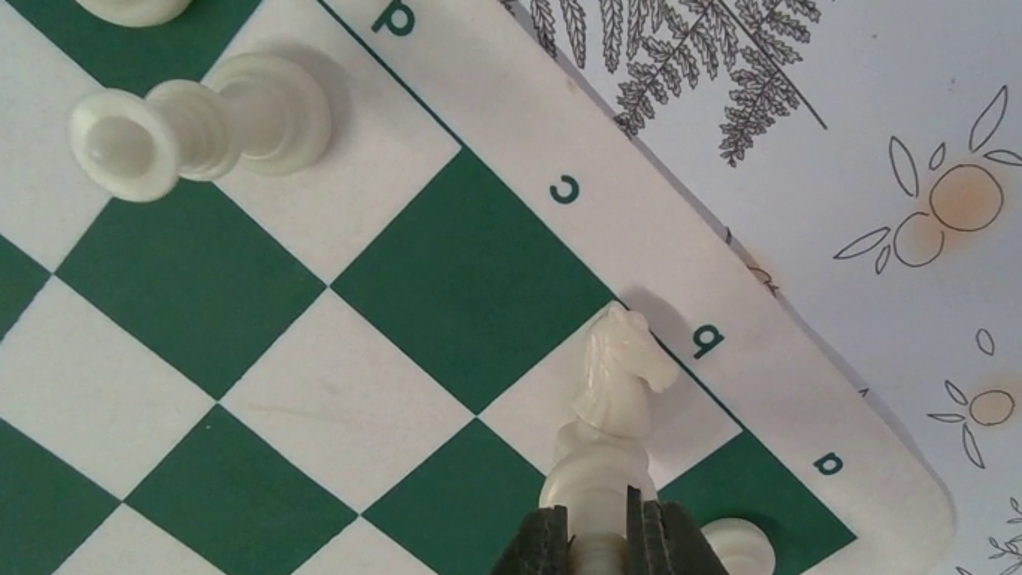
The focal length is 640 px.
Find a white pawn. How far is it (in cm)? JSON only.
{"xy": [247, 120], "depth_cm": 8.8}
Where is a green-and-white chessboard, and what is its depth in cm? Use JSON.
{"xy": [269, 353], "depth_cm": 12.3}
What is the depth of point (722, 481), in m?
0.130
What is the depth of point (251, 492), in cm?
13.5
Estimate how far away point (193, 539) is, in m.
0.141
